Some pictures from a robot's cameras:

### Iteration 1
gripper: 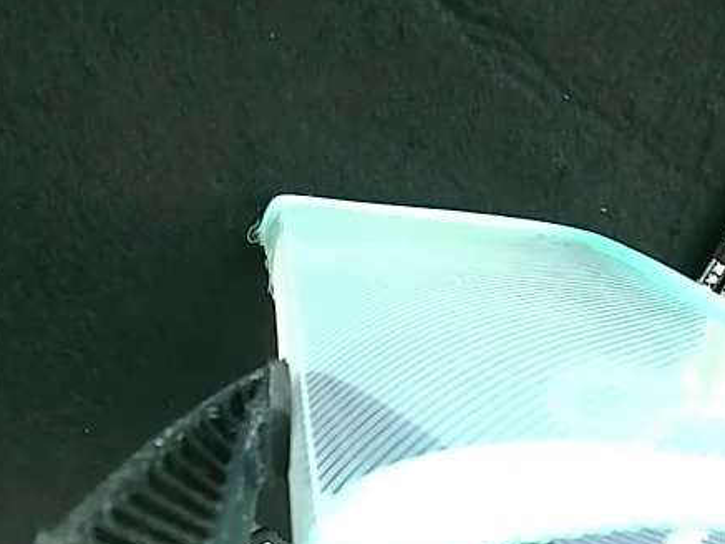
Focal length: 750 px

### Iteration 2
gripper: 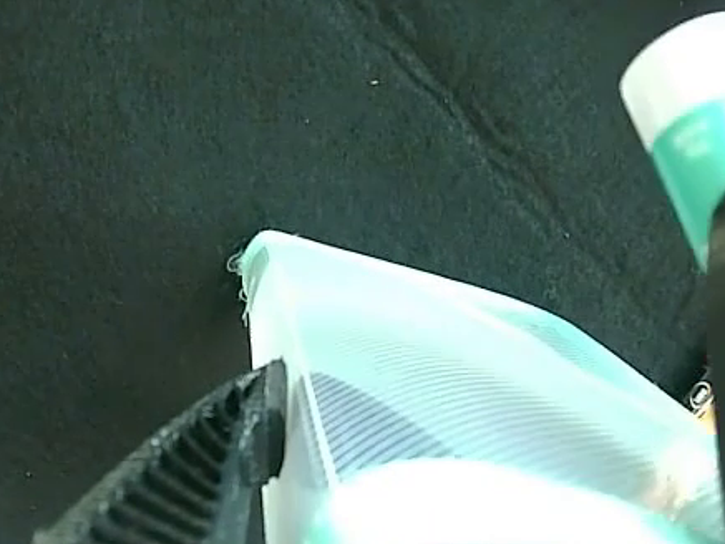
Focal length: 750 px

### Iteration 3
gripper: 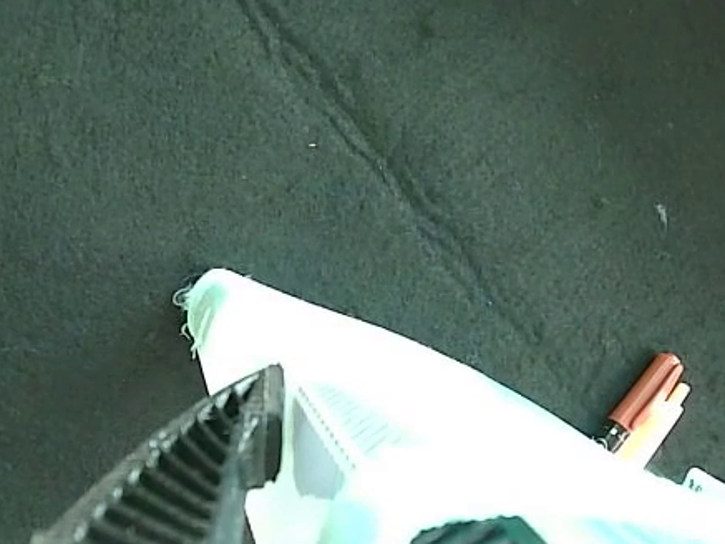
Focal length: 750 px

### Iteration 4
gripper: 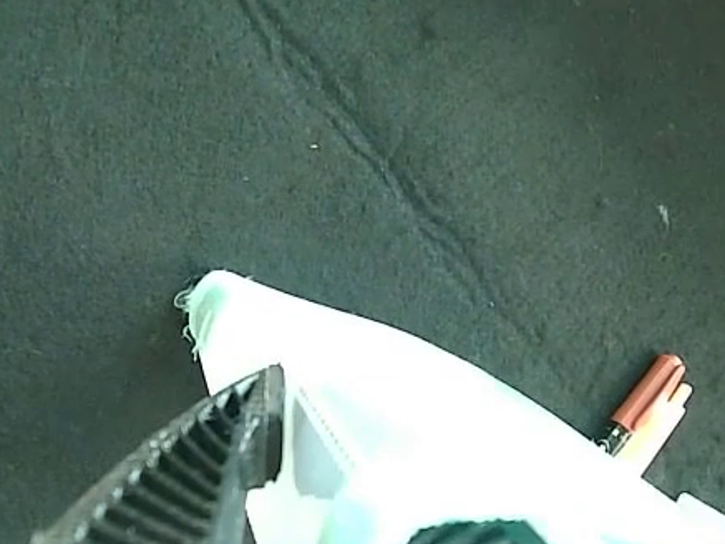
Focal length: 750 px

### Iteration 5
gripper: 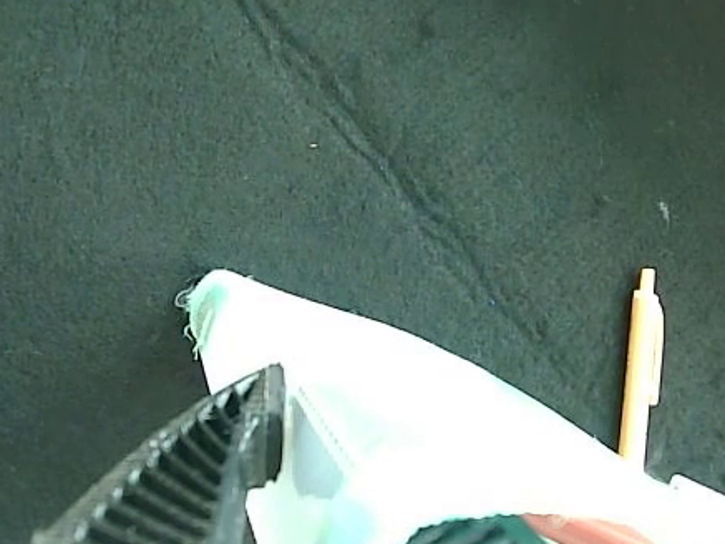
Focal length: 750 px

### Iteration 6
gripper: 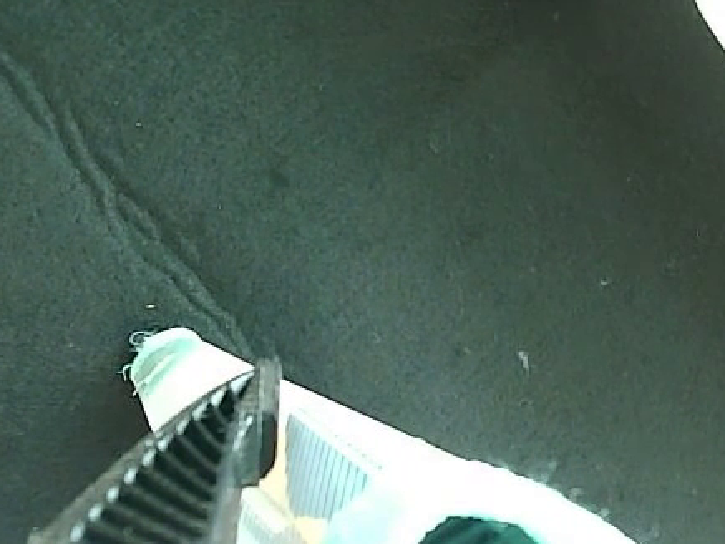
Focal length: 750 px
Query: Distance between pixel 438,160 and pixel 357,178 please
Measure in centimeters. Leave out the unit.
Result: 4.0
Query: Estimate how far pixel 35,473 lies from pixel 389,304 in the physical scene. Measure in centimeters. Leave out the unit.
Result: 15.6
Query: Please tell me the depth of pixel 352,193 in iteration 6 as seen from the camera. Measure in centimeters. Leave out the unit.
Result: 33.2
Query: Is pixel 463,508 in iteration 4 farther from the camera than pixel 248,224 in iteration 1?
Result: No
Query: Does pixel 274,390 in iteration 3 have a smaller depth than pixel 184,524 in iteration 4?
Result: No
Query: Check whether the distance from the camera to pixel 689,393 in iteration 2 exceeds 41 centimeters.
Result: No
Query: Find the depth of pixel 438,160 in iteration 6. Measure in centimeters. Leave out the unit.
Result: 34.4
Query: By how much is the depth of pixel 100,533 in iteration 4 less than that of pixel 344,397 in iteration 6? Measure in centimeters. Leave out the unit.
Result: 22.5
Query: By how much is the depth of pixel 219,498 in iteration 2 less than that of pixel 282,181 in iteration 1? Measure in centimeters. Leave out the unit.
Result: 17.1
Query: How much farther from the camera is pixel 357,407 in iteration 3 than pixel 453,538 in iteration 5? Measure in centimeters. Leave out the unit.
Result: 2.7
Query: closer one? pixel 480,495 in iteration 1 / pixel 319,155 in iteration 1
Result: pixel 480,495 in iteration 1
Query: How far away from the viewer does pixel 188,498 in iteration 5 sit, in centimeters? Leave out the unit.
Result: 10.2
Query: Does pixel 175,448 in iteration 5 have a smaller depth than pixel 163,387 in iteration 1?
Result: Yes
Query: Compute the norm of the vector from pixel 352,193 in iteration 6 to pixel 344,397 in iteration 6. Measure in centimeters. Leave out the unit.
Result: 8.9
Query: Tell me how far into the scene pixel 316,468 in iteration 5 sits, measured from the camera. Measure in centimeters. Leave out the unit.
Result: 12.1
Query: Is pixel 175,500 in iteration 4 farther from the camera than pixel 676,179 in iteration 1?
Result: No
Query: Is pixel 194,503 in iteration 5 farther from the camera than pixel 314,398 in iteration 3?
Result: No
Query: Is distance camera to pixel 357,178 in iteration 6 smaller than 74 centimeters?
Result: Yes
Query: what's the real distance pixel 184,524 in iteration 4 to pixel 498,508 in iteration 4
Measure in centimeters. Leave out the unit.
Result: 4.1
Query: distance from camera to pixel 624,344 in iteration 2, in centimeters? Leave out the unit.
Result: 28.9
